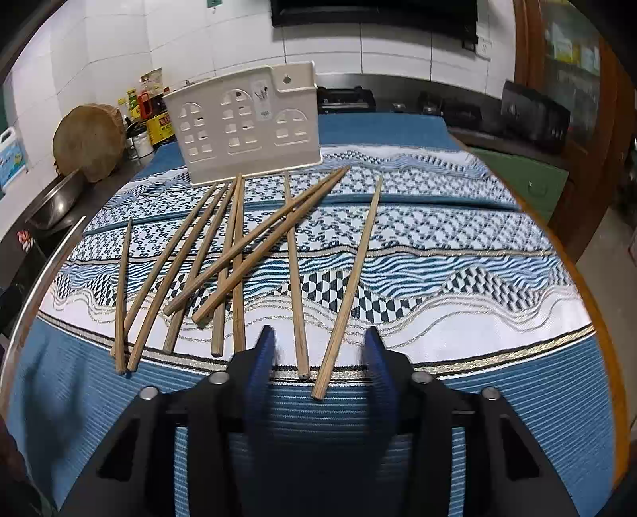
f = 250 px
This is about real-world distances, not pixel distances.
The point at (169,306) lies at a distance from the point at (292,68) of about 12.5 inches.
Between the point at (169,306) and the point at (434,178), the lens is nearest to the point at (169,306).
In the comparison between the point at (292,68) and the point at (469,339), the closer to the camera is the point at (469,339).
